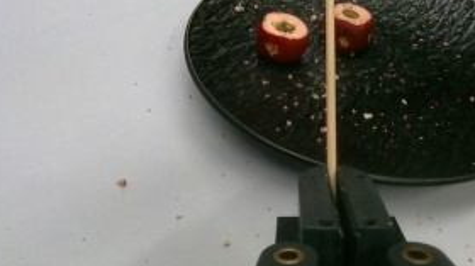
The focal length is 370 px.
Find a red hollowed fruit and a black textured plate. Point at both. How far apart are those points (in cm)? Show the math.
Red hollowed fruit: at (282, 39), depth ~ 19.9 cm
Black textured plate: at (445, 90), depth ~ 21.3 cm
Gap across the image ~ 9.7 cm
Depth gap = 21.3 - 19.9 = 1.4 cm
Total distance = sqrt(gap across the image**2 + depth gap**2) = sqrt(9.7**2 + 1.4**2) = 9.8 cm
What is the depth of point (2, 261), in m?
0.14
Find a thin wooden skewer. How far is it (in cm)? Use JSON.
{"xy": [331, 171], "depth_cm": 10.4}
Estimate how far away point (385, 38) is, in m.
0.24
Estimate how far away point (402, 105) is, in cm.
20.2
